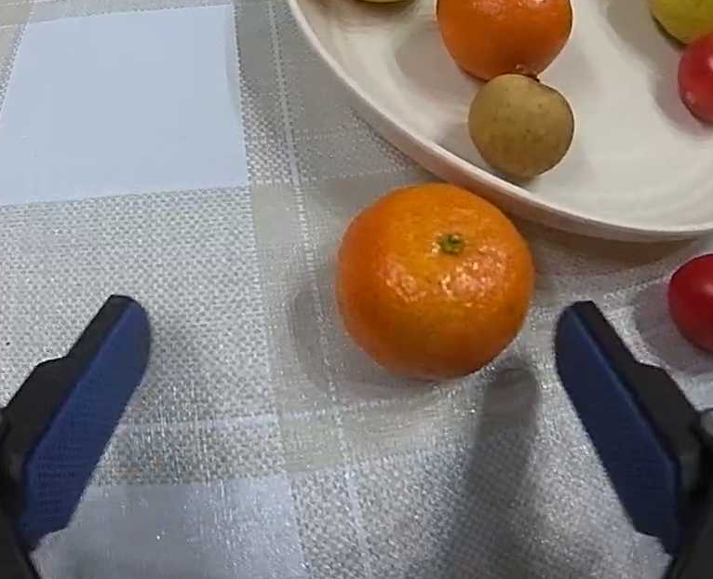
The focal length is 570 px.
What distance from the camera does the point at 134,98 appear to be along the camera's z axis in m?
0.15

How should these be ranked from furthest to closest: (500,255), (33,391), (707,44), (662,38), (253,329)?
1. (662,38)
2. (707,44)
3. (253,329)
4. (500,255)
5. (33,391)

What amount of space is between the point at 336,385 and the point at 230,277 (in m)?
0.04

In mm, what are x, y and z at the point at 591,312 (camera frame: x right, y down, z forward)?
(45, 6, 105)

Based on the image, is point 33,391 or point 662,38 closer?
point 33,391

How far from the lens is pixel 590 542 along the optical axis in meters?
0.12

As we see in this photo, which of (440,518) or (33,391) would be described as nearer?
(33,391)

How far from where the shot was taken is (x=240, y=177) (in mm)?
144

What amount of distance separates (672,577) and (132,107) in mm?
162

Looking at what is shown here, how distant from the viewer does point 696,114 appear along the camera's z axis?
0.17 metres

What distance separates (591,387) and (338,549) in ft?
0.20

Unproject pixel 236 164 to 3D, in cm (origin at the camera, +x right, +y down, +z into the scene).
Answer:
(-3.2, -3.2, 14.6)

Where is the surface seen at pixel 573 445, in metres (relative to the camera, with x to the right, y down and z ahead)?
(0.050, 0.039, 0.126)

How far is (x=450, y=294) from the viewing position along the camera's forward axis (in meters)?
0.10

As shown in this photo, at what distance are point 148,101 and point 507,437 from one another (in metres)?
0.13

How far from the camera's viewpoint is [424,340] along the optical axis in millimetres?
105

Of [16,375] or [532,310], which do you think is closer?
[16,375]

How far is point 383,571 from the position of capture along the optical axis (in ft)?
0.36

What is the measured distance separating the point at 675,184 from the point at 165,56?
165 millimetres

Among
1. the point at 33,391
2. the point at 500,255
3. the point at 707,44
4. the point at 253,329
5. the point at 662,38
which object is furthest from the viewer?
the point at 662,38

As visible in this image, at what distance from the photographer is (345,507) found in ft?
0.38

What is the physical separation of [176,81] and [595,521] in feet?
0.54

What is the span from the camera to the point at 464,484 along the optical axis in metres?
0.12
